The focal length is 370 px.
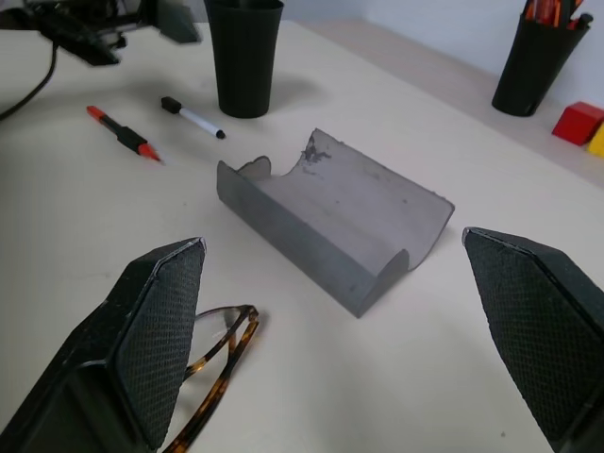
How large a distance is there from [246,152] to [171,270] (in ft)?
0.996

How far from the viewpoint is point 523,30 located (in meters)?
0.468

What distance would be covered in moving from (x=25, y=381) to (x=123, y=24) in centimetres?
29.1

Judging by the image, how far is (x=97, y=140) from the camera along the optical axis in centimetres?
35.9

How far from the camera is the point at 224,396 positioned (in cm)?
18.9

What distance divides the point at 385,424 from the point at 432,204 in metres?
0.157

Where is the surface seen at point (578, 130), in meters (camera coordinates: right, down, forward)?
(0.345, -0.119, 0.461)

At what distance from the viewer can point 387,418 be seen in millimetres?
187

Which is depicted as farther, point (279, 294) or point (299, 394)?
point (279, 294)

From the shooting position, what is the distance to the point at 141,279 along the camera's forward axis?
0.230ft

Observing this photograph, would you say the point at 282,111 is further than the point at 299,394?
Yes

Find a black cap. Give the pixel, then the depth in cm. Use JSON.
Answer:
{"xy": [171, 105], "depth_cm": 40.8}

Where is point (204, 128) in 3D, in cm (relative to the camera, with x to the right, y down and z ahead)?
(-9.9, -10.2, 39.1)

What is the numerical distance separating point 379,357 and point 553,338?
0.514 ft

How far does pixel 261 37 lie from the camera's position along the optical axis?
0.367 metres

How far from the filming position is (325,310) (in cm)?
23.6

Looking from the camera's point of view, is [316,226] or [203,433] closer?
[203,433]

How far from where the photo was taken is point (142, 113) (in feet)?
1.334
